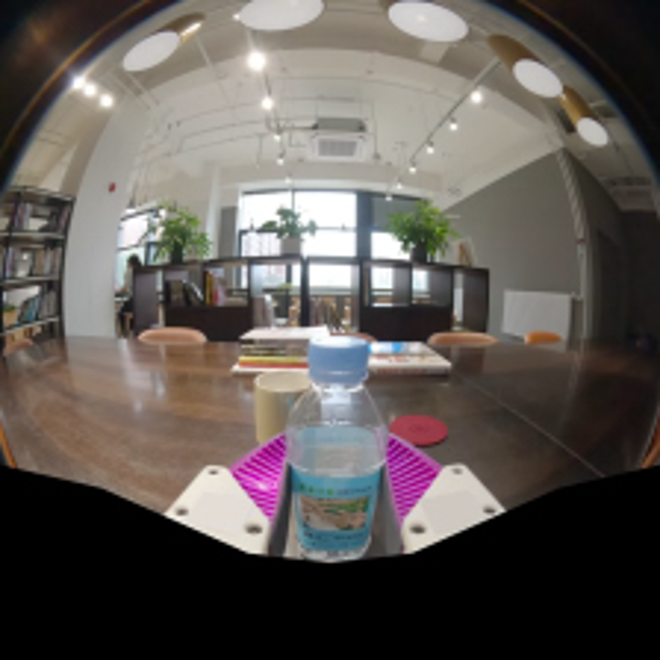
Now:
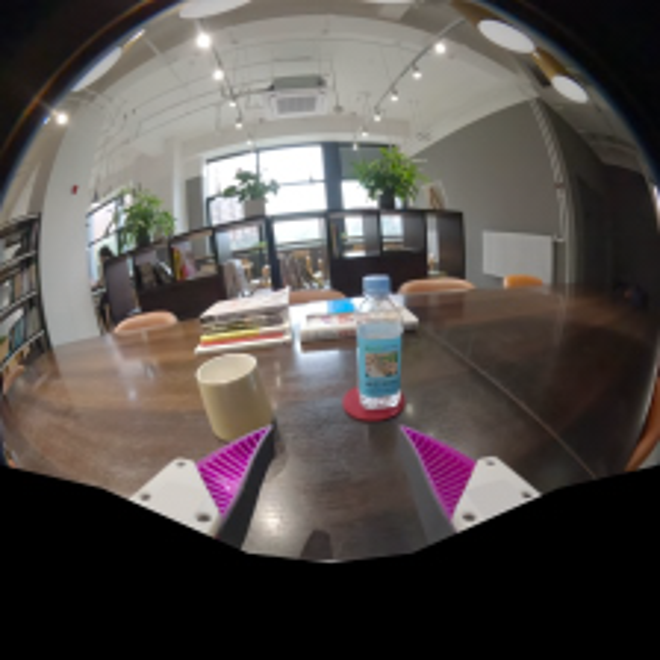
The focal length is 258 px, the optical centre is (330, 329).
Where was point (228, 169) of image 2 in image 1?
[264, 205]
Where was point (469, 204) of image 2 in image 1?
[496, 262]
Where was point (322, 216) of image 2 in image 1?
[357, 263]
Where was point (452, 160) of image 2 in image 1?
[480, 217]
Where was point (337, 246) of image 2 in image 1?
[368, 294]
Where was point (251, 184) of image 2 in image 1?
[290, 222]
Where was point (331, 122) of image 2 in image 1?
[368, 170]
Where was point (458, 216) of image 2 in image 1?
[484, 274]
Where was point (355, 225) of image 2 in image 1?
[384, 277]
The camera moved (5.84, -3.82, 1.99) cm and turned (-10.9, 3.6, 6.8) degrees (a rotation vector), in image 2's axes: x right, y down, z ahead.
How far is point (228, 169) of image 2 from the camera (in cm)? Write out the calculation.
Same point in image 1: (264, 205)
Lens distortion: too large to triangulate
Estimated depth ~ 532.3 cm
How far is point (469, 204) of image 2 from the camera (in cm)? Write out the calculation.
Same point in image 1: (496, 262)
Lens distortion: too large to triangulate
Estimated depth ~ 371.1 cm
